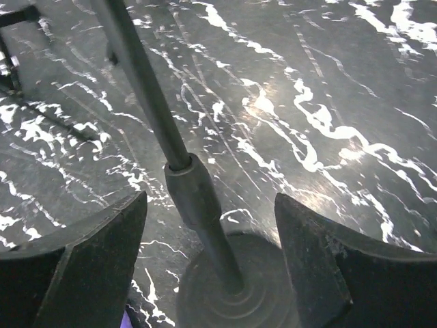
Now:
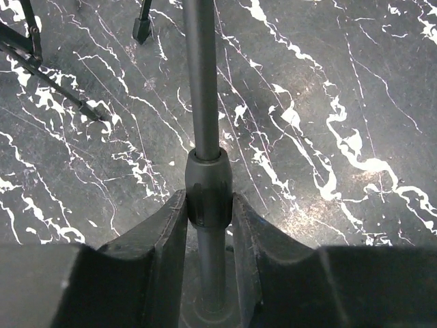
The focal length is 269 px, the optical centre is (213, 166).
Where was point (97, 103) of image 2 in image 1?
[84, 125]
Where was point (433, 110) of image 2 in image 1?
[380, 76]
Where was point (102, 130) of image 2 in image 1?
[93, 150]
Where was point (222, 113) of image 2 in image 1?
[201, 112]
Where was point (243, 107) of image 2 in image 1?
[219, 104]
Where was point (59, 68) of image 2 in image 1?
[41, 100]
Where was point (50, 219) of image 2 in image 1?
hidden
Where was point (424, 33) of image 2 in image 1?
[357, 15]
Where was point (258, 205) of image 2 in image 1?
[251, 188]
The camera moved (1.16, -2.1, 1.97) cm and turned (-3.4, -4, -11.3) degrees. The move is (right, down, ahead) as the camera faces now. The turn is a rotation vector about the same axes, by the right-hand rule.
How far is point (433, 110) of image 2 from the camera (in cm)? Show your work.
Same point in image 1: (380, 76)
Lens distortion: small
Without the rotation = (380, 76) rotated by (3.4, 4, 11.3) degrees = (428, 92)
Disparity in y = 92 - 110 = -18 px
Pixels from centre = 92 - 166 = -74 px
Depth = (focal length × move down - pixels from centre × move ahead) / disparity = (269 × (-2.1) - (-74) × 1.97) / (-18) = (-564.9 - (-145.78)) / (-18) = -419.12 / (-18) = 23.3 cm
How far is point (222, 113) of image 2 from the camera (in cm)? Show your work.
Same point in image 1: (201, 112)
Lens distortion: small
Without the rotation = (201, 112) rotated by (3.4, 4, 11.3) degrees = (232, 96)
Disparity in y = 96 - 113 = -17 px
Pixels from centre = 96 - 166 = -70 px
Depth = (focal length × move down - pixels from centre × move ahead) / disparity = (269 × (-2.1) - (-70) × 1.97) / (-17) = (-564.9 - (-137.9)) / (-17) = -427 / (-17) = 25.1 cm
